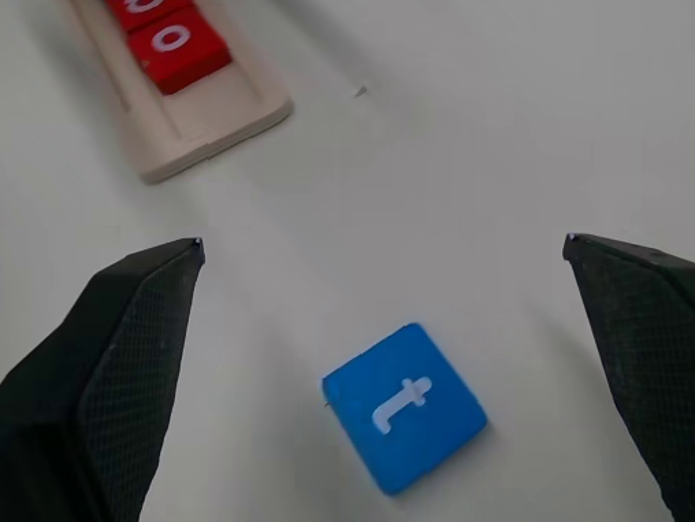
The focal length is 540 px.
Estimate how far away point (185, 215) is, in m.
0.190
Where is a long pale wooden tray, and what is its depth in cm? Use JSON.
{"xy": [173, 132], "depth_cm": 20.4}
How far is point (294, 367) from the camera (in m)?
0.157
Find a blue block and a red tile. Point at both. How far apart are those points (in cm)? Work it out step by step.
Blue block: at (408, 410), depth ≈ 13.6 cm
Red tile: at (179, 50), depth ≈ 21.0 cm
Offset in the image plane ≈ 13.7 cm
Depth offset = 21.0 − 13.6 = 7.4 cm
Total distance = √(offset in the image plane² + depth offset²) = √(13.7² + 7.4²) = 15.6 cm
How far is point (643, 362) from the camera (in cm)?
7.9
